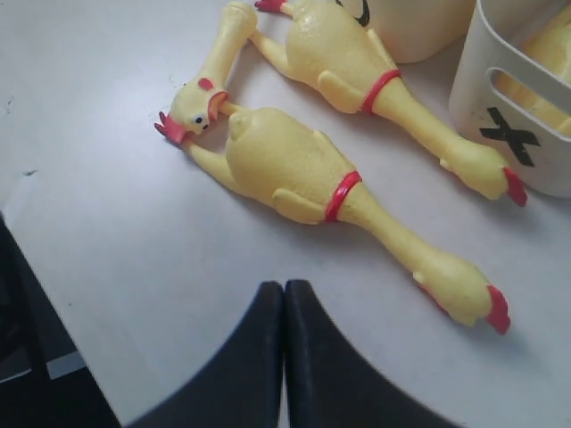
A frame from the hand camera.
Can you estimate how far the point at x=317, y=320 is from the point at x=189, y=172?
A) 15.2 in B) 8.7 in C) 26.4 in D) 5.0 in
A) 15.2 in
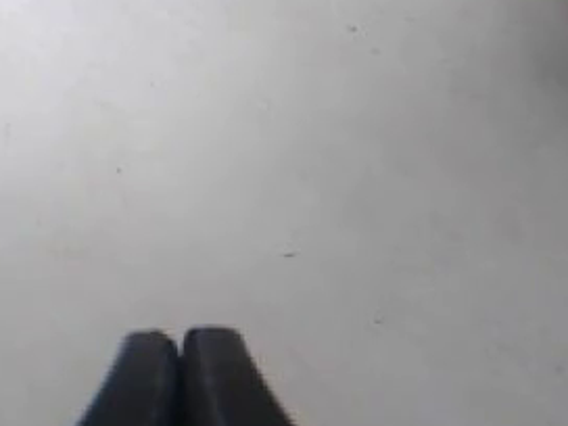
Can you estimate how far the point at x=237, y=159 is from the point at x=523, y=222?
A) 4.3 in B) 25.2 in C) 7.7 in D) 13.9 in
A) 4.3 in
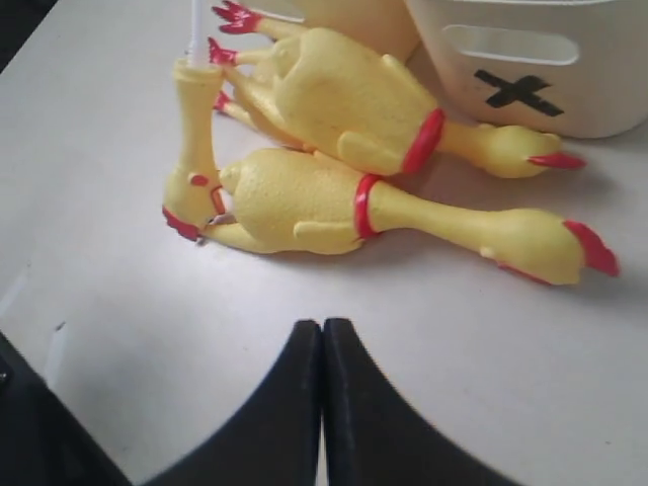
Can you estimate how far the point at x=341, y=299 is from the point at x=21, y=233?
A) 36.1 in B) 76.3 in C) 161.3 in D) 17.1 in
D) 17.1 in
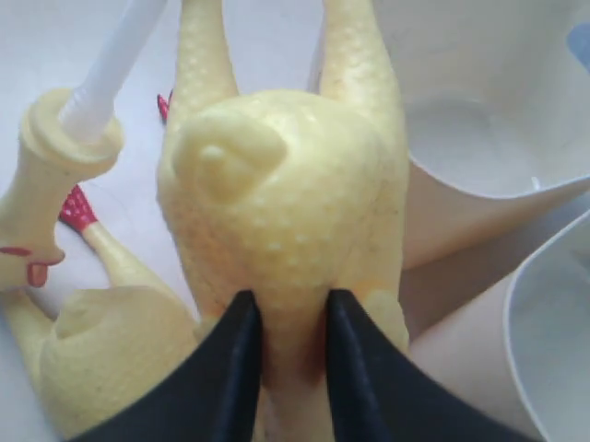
Can you estimate how far the point at x=159, y=273 is from the point at x=364, y=94?
A) 8.9 in B) 4.4 in C) 1.1 in D) 2.2 in
A) 8.9 in
